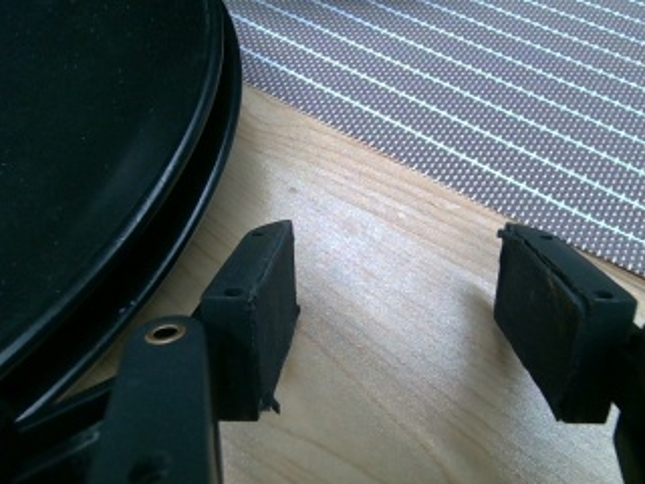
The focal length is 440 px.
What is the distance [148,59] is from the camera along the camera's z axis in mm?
124

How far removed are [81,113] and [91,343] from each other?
0.070 meters

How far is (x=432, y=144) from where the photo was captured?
0.439 feet

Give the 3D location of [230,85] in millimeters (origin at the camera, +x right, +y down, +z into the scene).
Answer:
(-22, -39, 110)

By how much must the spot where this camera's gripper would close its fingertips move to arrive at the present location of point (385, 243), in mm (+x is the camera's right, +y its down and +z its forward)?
(-2, -6, 7)

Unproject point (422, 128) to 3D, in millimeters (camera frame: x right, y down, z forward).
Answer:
(32, -36, 138)

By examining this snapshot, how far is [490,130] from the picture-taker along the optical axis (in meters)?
0.135

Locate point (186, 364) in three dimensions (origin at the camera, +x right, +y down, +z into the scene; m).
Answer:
(-0.018, 0.016, 0.059)

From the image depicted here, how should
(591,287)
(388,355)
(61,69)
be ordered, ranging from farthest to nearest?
1. (61,69)
2. (388,355)
3. (591,287)

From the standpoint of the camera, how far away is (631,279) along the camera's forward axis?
10.8 cm

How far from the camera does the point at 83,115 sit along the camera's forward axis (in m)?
0.121

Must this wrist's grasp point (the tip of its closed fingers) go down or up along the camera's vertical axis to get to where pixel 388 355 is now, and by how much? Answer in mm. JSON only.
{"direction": "down", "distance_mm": 20}

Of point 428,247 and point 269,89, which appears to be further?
point 269,89

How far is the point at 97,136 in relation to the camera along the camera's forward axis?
0.116 metres

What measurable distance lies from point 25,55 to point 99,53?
0.022m

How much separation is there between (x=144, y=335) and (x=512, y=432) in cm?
7.8

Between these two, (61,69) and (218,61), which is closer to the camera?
(218,61)

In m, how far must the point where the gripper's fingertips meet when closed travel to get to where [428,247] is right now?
0.012

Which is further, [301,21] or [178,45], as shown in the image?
[301,21]

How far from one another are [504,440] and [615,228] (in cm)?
6.7

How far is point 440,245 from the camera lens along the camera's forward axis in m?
0.116

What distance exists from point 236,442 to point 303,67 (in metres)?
0.120

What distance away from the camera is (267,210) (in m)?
0.126

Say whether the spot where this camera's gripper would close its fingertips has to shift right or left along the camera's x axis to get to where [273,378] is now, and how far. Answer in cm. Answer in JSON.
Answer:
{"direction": "left", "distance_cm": 2.7}

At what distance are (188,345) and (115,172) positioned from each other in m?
0.060

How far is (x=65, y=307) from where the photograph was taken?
0.244 ft

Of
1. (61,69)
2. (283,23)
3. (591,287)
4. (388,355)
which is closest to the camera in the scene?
(591,287)
